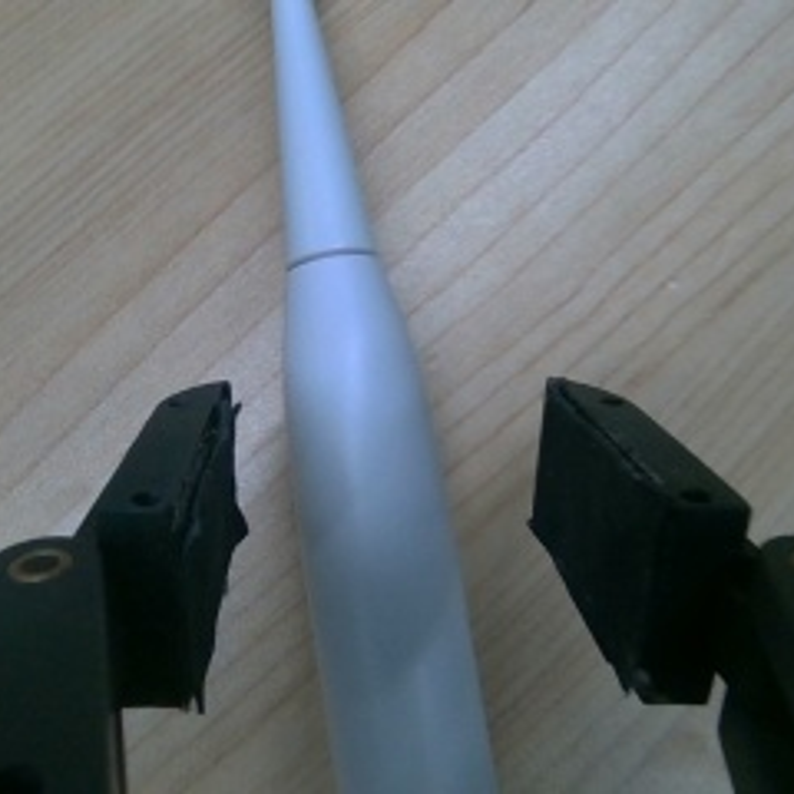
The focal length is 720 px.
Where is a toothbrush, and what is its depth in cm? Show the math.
Position in the image: (365, 494)
Endpoints: (290, 411), (421, 390)
Span in pixels = sqrt((421 - 290)^2 + (411 - 390)^2) = 133 px
True span ≈ 2.1 cm
Distance from the camera = focal length * true span / span in pixels = 720 * 2.1 / 133 = 11.4 cm
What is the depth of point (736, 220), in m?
0.128
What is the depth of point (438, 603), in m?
0.107
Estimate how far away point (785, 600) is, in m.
0.061
